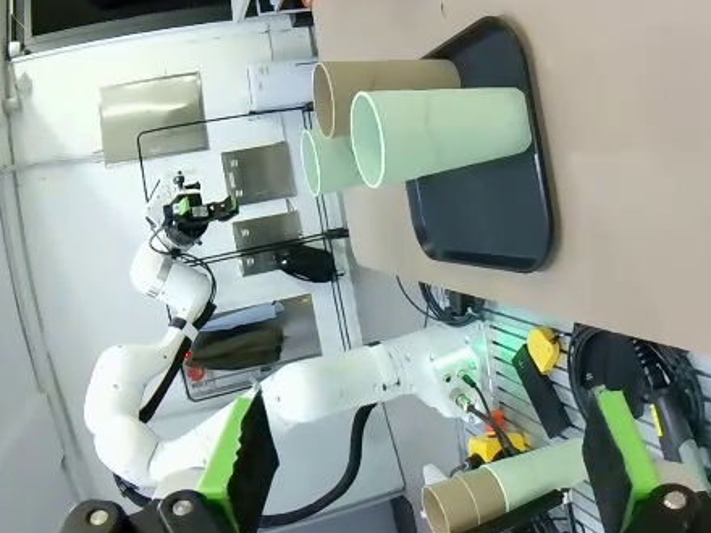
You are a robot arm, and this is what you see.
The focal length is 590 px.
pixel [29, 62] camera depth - 380.7 centimeters
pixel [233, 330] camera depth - 424.0 centimeters
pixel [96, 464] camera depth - 420.2 centimeters
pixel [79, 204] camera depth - 401.8 centimeters
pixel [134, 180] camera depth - 410.6 centimeters
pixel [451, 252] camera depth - 76.5 centimeters
